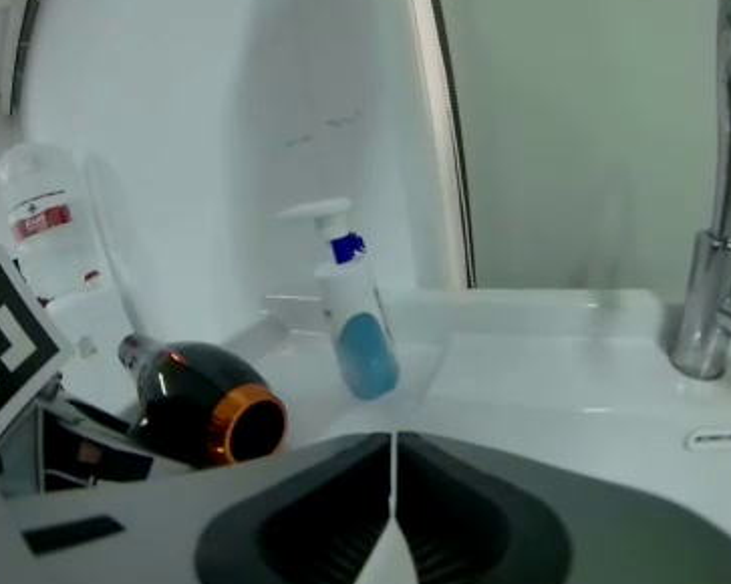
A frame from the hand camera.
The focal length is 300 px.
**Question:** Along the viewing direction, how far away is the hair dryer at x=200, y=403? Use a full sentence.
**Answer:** The depth of the hair dryer at x=200, y=403 is 15.9 centimetres.

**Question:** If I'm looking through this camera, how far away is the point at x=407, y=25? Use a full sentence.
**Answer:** The scene depth at the point at x=407, y=25 is 26.6 centimetres.

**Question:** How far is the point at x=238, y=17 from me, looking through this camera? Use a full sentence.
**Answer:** Seen from the camera, the point at x=238, y=17 lies at a depth of 31.0 centimetres.

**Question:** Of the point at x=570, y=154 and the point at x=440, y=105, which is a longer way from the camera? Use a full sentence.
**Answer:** When the point at x=570, y=154 and the point at x=440, y=105 are compared by camera distance, the farther is the point at x=440, y=105.

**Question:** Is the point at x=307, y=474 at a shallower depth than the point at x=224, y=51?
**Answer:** yes

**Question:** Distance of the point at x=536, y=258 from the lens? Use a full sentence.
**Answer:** From the viewpoint of this photo, the point at x=536, y=258 is 38.2 centimetres away.

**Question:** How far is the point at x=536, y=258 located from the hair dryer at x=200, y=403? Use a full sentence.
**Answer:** The distance separating the point at x=536, y=258 and the hair dryer at x=200, y=403 is roughly 41.5 centimetres.

